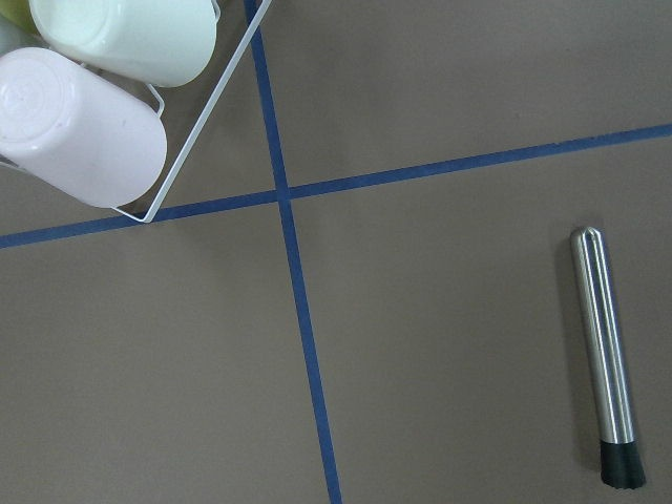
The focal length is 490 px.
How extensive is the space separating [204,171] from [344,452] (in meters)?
0.258

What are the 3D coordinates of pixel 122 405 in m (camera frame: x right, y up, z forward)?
(-0.174, -0.123, 0.396)

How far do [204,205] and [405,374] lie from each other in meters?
0.217

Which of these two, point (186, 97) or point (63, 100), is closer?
point (63, 100)

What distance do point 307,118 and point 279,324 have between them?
173mm

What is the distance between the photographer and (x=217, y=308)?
15.78 inches

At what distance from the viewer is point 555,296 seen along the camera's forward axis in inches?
16.11

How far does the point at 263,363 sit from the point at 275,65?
0.248m

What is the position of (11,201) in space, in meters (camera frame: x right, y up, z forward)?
(-0.266, 0.044, 0.398)

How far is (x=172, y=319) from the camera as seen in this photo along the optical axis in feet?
1.311

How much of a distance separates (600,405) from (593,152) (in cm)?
21.1

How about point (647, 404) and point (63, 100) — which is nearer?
point (63, 100)

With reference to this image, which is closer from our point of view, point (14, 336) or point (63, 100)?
point (63, 100)

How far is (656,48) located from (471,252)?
0.786ft

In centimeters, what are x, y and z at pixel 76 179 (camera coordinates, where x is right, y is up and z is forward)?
(-14.4, 4.2, 26.9)

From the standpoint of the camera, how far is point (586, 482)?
0.406 meters

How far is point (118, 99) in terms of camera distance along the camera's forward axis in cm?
27.3

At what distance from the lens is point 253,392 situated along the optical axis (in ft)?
1.312

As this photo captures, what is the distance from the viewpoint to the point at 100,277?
0.399m

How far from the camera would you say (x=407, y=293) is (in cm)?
40.6

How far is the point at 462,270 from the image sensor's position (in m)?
0.408
